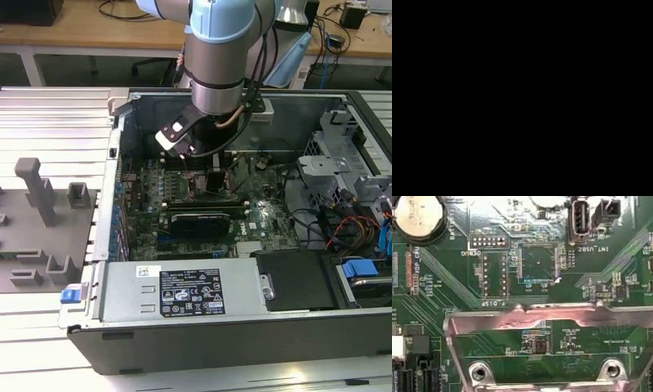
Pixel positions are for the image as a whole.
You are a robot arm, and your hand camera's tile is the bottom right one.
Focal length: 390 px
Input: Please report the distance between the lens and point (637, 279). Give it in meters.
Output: Looks like 0.166 meters.
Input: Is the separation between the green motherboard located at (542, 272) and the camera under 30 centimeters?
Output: yes
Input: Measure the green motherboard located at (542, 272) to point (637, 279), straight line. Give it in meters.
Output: It comes to 0.041 meters.
